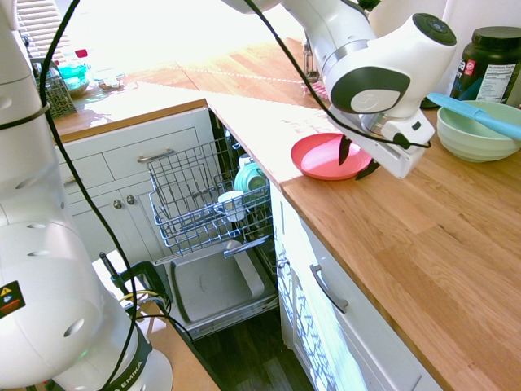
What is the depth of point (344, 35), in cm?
45.4
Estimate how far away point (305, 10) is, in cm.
45.2
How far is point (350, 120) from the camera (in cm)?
61.7
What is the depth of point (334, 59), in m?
0.451
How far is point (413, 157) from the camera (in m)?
0.545
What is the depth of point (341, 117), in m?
0.632
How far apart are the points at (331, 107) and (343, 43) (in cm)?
19.6
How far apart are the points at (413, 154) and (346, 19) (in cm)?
24.3
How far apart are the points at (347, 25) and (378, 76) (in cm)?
9.8
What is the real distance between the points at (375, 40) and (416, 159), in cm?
22.2
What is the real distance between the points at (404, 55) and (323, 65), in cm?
11.1
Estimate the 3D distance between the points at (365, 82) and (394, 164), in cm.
21.7
